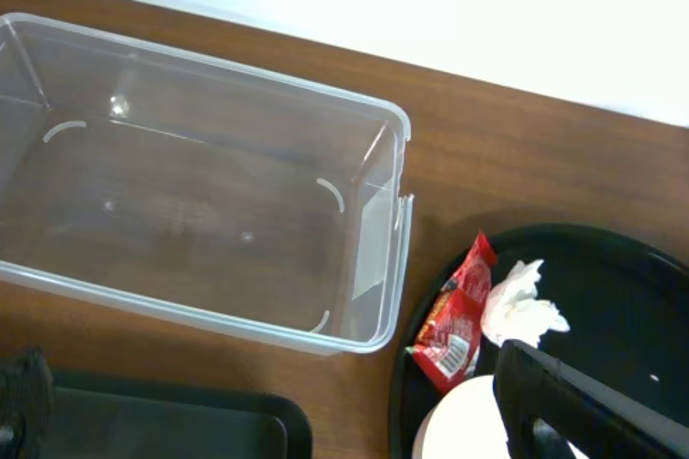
Q: Tell me if the shallow black tray at (644, 310) is further right than the fingers.
A: Yes
Q: How far does the arm still need to advance before the fingertips are even with the shallow black tray at (644, 310)? Reply in plain English.
A: The forward distance from the fingertips along the gripper's pointing direction to the shallow black tray at (644, 310) is 249 mm.
